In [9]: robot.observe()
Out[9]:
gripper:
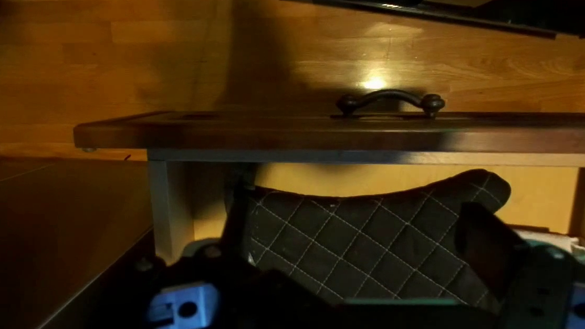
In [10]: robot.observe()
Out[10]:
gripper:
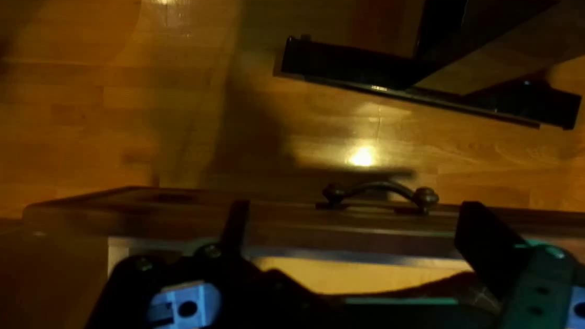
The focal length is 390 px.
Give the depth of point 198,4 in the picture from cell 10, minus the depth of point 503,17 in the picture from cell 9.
124 mm
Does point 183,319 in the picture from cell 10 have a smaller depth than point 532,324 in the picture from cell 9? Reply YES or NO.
NO
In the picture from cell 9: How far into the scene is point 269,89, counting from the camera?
952 mm
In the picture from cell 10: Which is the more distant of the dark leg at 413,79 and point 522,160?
Point 522,160
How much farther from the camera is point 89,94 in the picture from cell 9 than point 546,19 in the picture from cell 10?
651 mm
